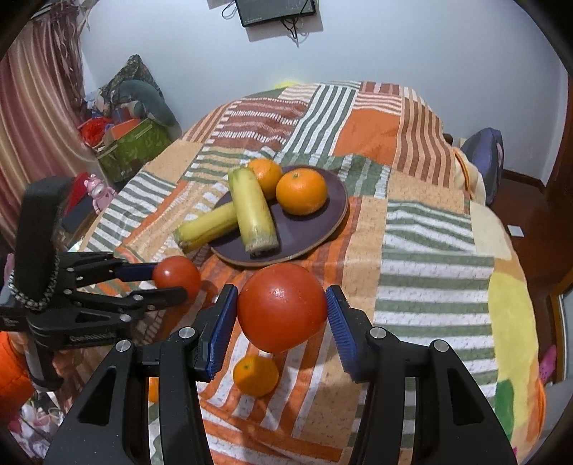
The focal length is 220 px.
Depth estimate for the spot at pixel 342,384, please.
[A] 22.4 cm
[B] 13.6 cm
B
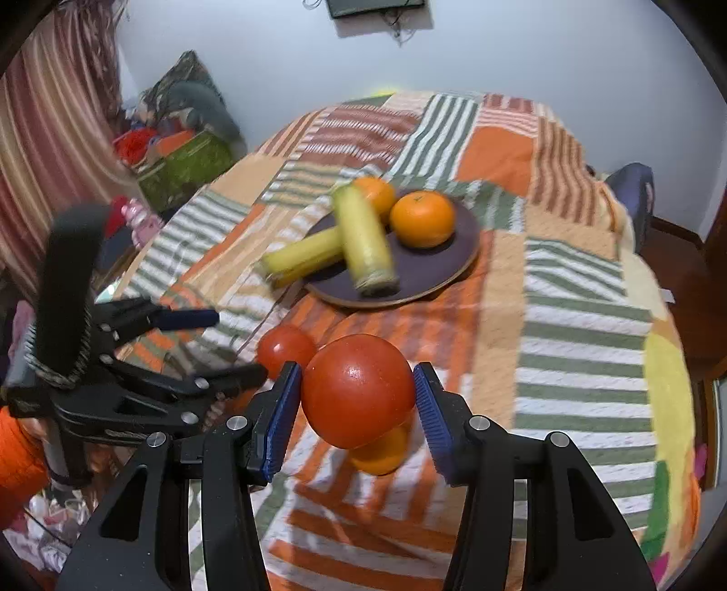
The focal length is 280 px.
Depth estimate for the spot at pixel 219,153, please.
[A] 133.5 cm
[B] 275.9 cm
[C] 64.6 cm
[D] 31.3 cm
A
